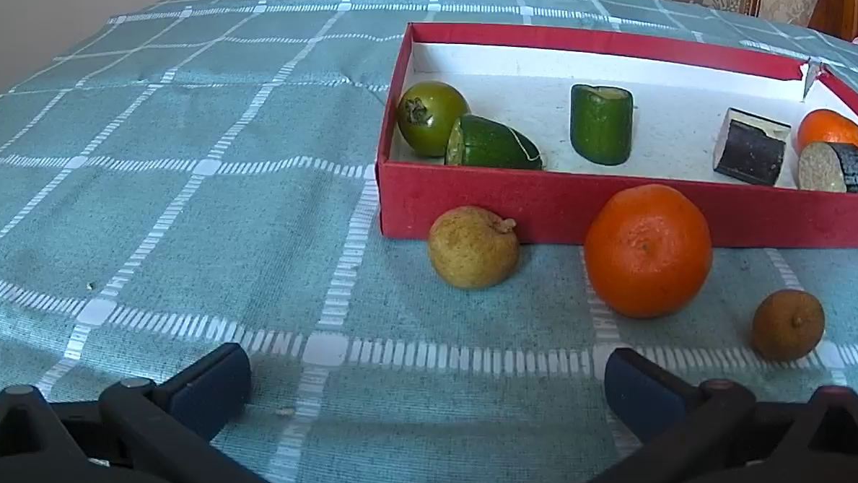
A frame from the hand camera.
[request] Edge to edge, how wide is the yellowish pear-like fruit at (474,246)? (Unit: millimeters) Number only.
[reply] 30
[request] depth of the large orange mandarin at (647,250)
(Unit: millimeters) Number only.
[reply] 156
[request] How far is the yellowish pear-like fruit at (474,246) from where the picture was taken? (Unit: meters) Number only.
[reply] 0.172
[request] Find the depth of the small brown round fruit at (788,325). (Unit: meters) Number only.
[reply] 0.143
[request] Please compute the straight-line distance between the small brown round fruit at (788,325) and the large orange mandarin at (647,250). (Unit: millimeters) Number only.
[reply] 56
